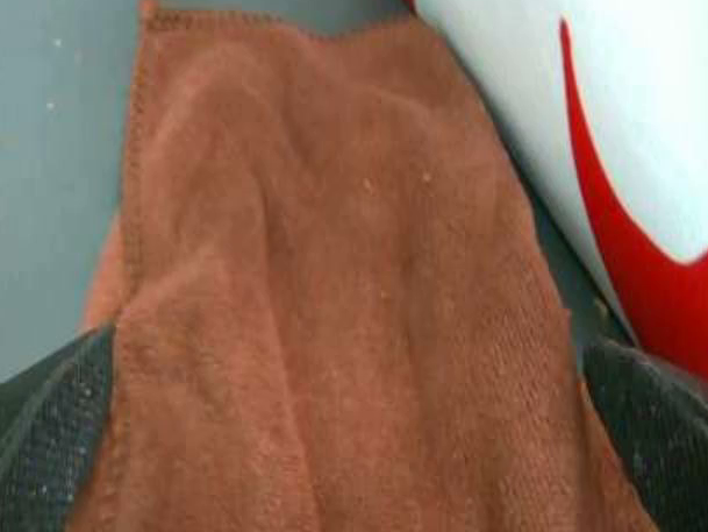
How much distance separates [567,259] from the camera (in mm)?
179

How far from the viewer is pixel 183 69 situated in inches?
7.39

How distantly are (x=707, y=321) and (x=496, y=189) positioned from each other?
54mm

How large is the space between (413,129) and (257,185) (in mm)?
52

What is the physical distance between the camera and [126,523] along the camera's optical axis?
10.1 centimetres

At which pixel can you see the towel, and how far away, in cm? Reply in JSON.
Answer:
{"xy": [344, 341], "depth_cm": 13.6}

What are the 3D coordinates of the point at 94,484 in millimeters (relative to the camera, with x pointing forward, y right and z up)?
(105, -51, -32)

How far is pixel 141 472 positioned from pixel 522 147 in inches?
5.21

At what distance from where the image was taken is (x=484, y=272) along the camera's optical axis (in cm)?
14.3

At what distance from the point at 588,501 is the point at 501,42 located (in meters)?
0.108

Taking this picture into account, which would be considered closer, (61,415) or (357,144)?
(61,415)

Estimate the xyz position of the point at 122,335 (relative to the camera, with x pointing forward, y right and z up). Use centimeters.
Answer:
(12.6, -5.3, -1.2)

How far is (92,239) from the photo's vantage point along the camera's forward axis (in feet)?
0.576

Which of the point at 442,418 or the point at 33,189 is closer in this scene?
the point at 442,418

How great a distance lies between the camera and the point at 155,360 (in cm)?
12.2

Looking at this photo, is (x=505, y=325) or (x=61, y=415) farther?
(x=505, y=325)

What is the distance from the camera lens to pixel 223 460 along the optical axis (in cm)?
11.1

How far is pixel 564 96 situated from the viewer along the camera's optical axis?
0.159 metres
